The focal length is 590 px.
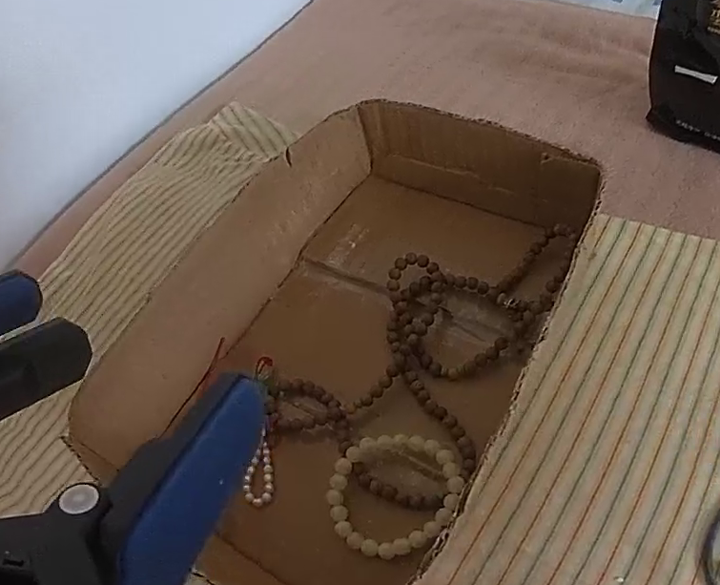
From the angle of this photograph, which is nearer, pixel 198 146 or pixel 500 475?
pixel 500 475

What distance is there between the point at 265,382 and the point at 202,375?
0.129ft

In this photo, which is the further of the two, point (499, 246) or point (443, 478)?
point (499, 246)

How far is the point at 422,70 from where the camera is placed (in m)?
0.48

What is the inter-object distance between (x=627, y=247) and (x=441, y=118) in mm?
133

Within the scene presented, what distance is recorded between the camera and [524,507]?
0.24 meters

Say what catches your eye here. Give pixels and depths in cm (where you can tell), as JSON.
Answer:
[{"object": "cream bead bracelet", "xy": [389, 489]}, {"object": "long brown bead necklace", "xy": [456, 307]}, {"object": "open cardboard box", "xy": [179, 307], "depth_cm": 29.9}]

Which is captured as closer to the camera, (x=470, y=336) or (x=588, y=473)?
(x=588, y=473)

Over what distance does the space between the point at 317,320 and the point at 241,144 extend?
19.2 cm

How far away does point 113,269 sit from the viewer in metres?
0.40

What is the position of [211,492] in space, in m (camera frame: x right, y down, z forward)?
(-0.027, 0.035, 0.097)

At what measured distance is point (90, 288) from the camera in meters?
0.39

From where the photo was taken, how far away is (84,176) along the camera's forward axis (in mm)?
484

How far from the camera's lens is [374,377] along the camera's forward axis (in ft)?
0.98

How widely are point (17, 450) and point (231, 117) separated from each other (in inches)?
12.20

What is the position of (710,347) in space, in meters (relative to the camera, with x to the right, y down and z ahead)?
(0.177, 0.034, 0.263)

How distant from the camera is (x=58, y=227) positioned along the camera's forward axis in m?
0.45

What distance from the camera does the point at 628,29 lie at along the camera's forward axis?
457 mm
